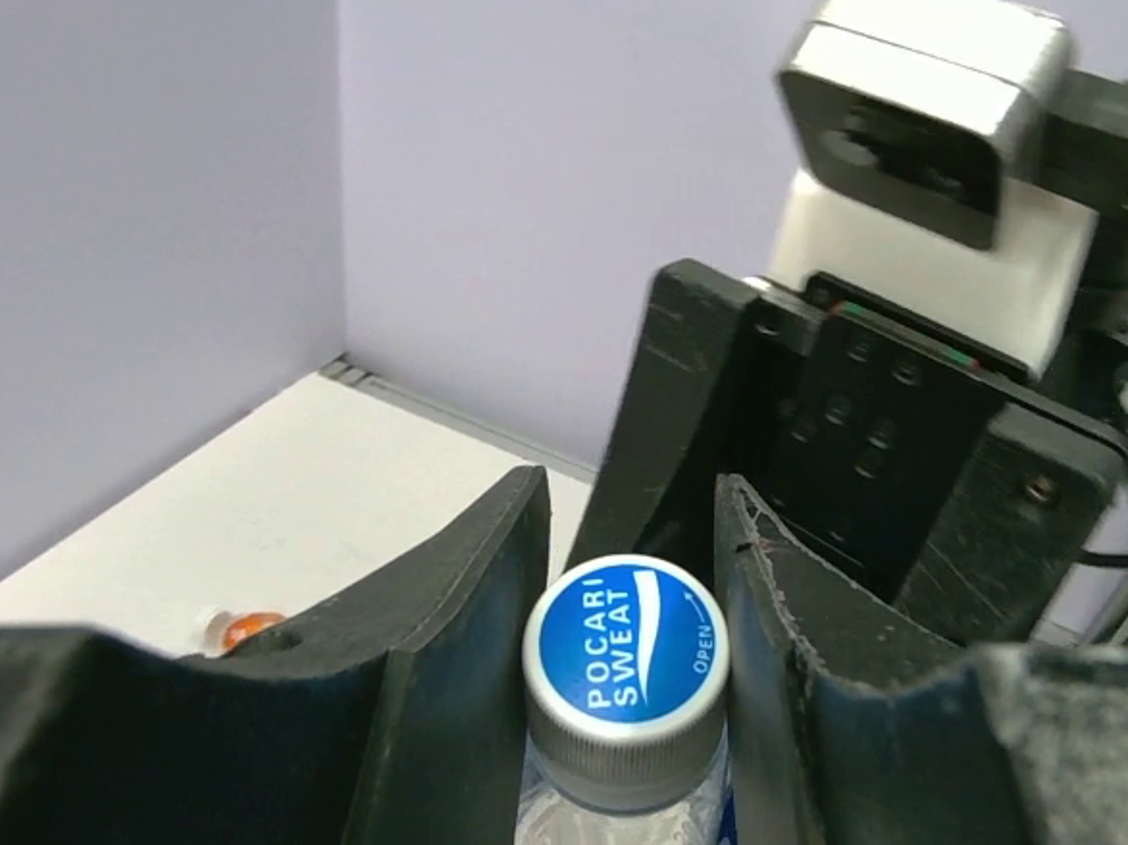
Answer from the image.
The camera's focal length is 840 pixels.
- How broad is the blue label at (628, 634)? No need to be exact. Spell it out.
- Twenty-four millimetres.
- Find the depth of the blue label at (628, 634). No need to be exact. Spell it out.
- One hundred fifteen millimetres.
